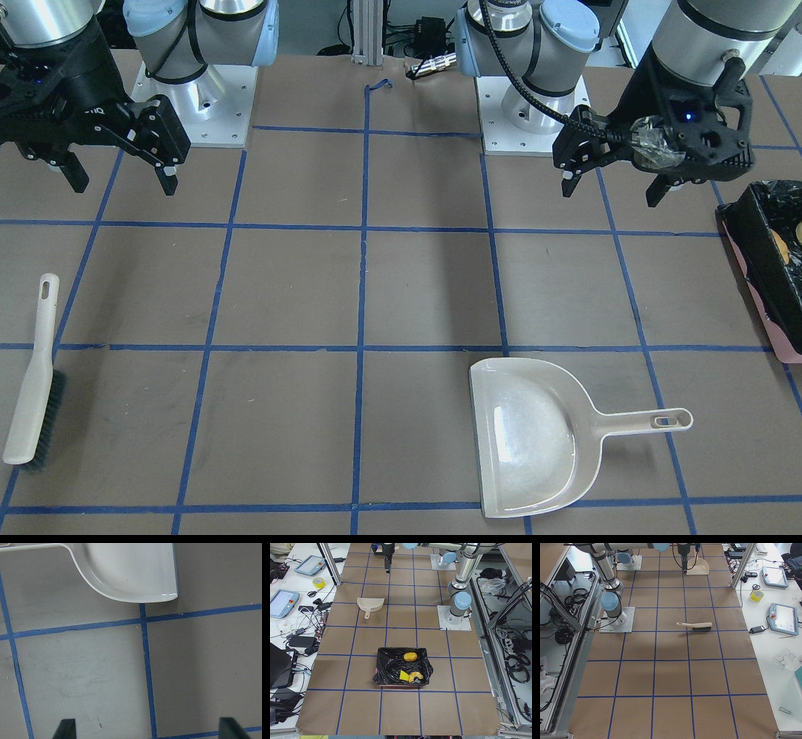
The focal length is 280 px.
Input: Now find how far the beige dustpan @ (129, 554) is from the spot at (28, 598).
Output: That's roughly 189 mm.
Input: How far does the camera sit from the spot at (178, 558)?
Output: About 486 mm from the camera.
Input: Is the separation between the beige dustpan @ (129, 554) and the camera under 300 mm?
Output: no
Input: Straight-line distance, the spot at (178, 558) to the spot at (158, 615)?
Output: ~101 mm
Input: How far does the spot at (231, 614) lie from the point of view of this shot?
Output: Somewhere near 504 mm.
